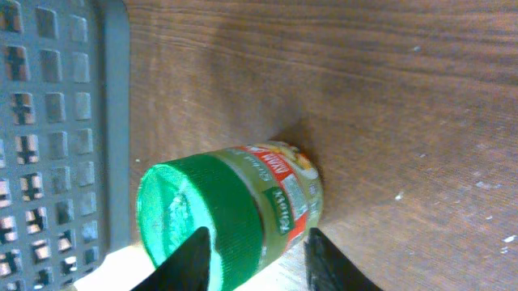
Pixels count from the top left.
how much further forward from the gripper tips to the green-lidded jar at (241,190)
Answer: About 2.0 centimetres along the axis.
